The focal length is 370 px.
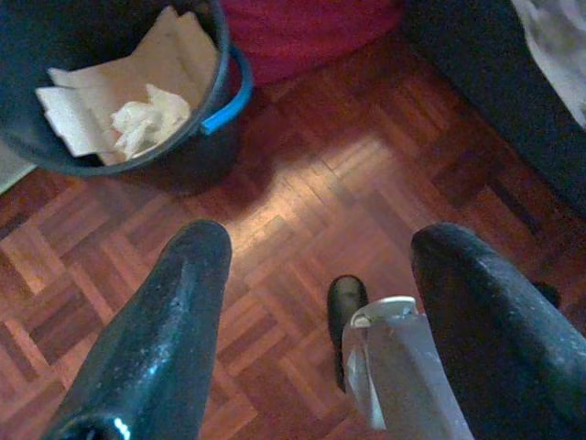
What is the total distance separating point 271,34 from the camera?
55.8cm

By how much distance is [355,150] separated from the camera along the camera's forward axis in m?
0.67

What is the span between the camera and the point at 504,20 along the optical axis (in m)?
0.47

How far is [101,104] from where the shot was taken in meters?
0.56

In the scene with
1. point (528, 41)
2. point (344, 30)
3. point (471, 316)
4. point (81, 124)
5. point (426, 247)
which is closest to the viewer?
point (471, 316)

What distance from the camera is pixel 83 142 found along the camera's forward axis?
0.52m

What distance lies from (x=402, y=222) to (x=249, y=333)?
1.092 ft

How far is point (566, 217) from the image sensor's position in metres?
0.65

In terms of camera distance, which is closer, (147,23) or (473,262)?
(473,262)

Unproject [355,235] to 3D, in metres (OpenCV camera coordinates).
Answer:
(0.115, 0.027, 0.656)

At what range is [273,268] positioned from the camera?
2.152 feet

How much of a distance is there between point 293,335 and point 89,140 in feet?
1.46

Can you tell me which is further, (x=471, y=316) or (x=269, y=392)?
(x=269, y=392)

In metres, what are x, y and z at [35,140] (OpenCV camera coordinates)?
(-0.328, -0.102, 0.473)

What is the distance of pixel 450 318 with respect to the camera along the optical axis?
0.266 feet

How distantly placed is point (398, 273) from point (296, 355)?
0.747ft

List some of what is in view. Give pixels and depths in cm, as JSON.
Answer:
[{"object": "dark bucket", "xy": [184, 127], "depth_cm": 41.9}, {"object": "parquet floor", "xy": [302, 174], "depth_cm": 67.1}]

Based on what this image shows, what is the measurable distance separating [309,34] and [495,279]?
0.60 metres
